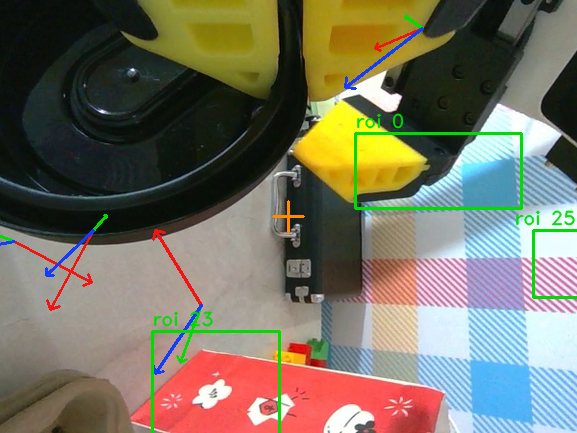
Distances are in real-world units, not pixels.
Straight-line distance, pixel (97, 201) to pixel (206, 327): 0.40 m.
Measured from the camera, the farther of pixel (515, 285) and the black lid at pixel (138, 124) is pixel (515, 285).
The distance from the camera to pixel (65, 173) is 0.10 m.
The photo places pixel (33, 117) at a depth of 0.10 m.
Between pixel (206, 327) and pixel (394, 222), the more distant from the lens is pixel (394, 222).
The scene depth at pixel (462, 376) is 0.64 m.
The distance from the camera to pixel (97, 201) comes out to 0.07 m.
